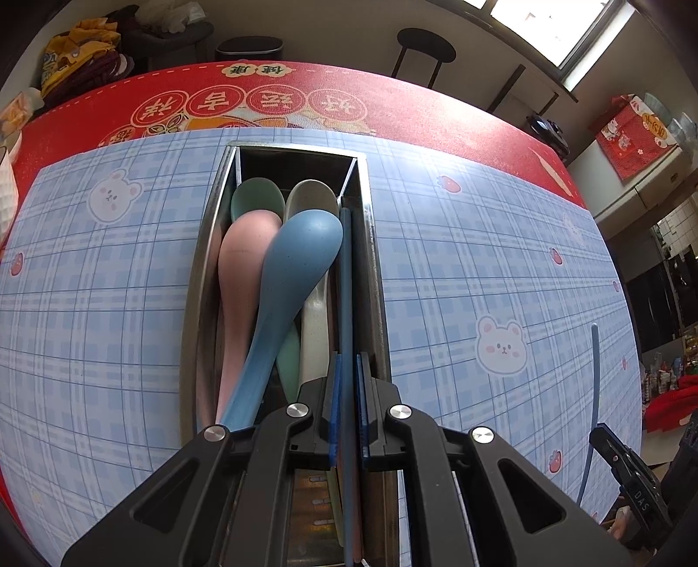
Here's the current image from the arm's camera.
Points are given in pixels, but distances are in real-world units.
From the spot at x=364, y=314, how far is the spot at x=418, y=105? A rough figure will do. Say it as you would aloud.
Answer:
thirty-five centimetres
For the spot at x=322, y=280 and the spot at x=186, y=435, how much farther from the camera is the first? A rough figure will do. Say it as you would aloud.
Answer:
six centimetres
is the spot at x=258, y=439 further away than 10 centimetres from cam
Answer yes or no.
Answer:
no
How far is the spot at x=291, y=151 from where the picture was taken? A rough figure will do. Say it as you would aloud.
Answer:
sixteen centimetres
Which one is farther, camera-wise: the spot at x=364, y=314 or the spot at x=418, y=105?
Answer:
the spot at x=418, y=105
